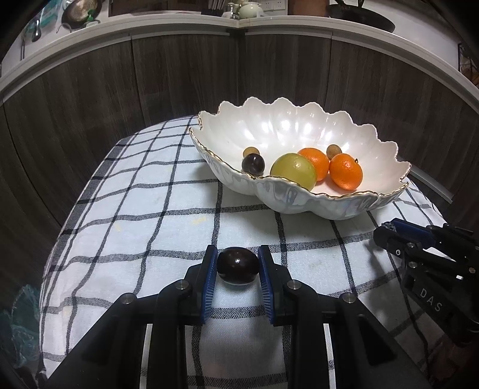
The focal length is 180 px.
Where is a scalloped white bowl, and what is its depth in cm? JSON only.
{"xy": [280, 127], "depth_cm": 30.7}
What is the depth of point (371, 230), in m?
0.164
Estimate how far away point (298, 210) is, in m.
0.142
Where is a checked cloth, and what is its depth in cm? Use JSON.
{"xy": [145, 219], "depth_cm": 18.0}
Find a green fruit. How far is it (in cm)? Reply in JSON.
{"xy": [292, 166], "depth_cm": 16.4}
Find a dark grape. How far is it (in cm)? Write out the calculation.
Location: (253, 162)
Opposite edges: (242, 160), (264, 167)
Size in pixels = sqrt((264 - 242)^2 + (167 - 160)^2) = 23 px
Physical size ≈ 2.7 cm
Distance from the camera = focal length * physical size / size in pixels = 180 * 2.7 / 23 = 21.1 cm
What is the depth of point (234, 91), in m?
0.686
